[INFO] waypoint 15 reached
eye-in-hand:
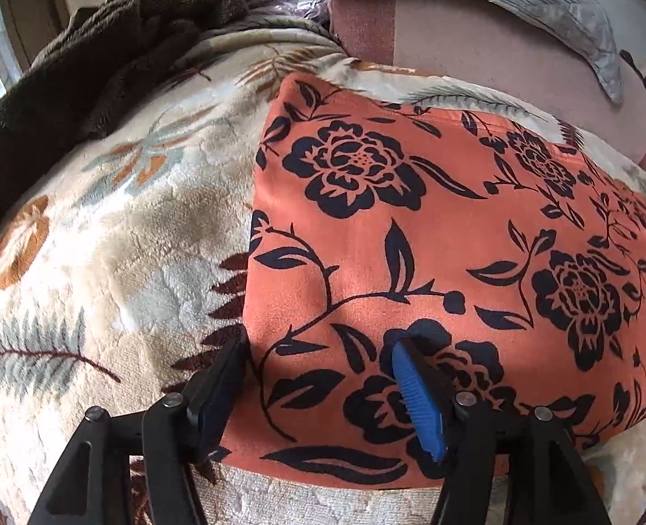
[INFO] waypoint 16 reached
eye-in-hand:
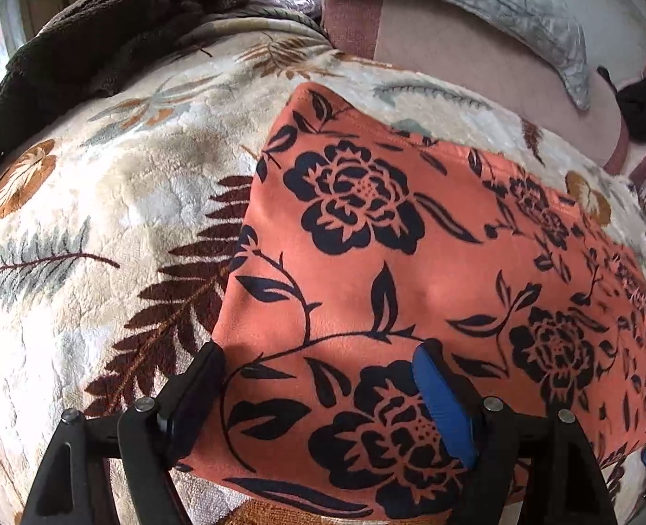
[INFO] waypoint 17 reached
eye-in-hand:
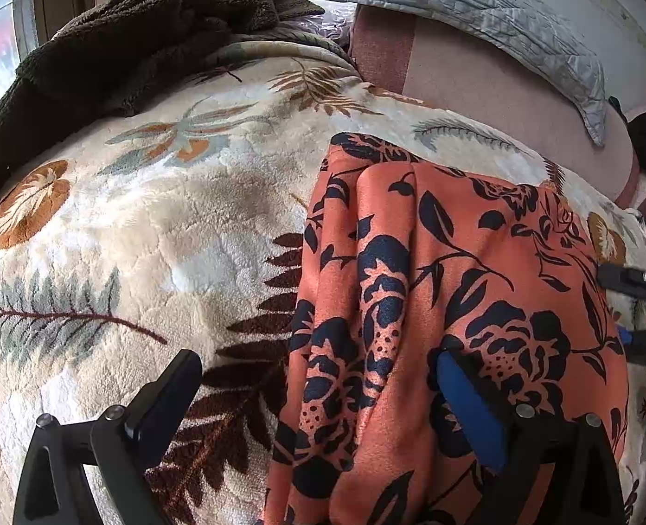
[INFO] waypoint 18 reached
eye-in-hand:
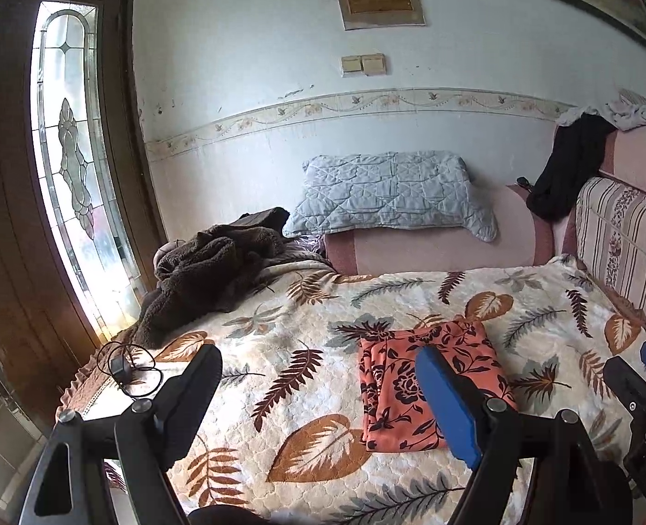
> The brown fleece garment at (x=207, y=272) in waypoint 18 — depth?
0.728 m
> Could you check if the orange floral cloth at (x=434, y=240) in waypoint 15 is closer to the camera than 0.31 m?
Yes
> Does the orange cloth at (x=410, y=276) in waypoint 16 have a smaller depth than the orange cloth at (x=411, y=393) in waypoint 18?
Yes
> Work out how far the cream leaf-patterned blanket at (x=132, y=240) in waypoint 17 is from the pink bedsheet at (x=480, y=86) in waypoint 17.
0.535 m
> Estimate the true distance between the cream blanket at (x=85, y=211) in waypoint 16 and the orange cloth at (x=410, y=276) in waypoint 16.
0.212 m
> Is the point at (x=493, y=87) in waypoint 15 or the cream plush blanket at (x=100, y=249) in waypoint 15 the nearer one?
The cream plush blanket at (x=100, y=249) in waypoint 15
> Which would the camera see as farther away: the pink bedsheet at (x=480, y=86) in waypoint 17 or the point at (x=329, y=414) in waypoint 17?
The pink bedsheet at (x=480, y=86) in waypoint 17
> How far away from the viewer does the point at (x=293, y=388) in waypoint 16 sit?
0.105 m
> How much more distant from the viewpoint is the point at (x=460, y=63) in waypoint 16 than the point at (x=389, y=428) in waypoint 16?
0.268 m
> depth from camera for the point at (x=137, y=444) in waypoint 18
0.051 m
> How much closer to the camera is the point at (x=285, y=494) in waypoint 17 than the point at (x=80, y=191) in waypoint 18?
0.698 m
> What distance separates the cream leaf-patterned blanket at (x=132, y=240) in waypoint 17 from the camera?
0.137 m
